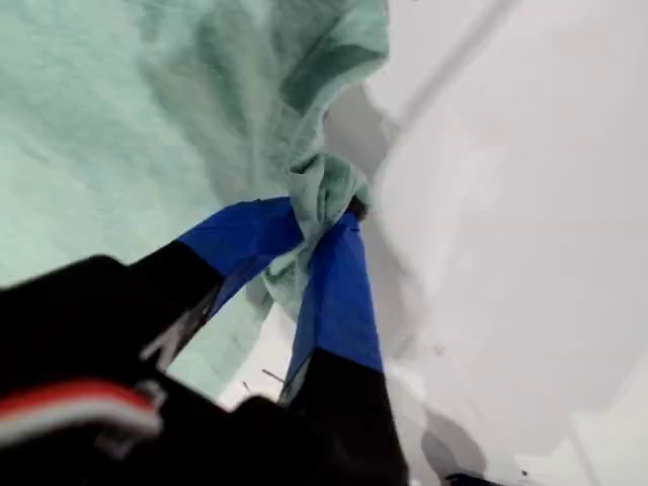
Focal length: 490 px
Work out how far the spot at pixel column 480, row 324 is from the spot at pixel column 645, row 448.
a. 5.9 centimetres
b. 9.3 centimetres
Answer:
b
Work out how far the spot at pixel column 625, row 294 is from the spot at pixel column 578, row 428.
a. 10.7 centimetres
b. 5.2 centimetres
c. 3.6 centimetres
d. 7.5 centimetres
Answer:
d
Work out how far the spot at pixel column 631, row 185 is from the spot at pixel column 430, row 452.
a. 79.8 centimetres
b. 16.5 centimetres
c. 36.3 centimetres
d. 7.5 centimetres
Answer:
b
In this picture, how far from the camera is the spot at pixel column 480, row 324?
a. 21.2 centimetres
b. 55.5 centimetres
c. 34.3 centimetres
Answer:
a
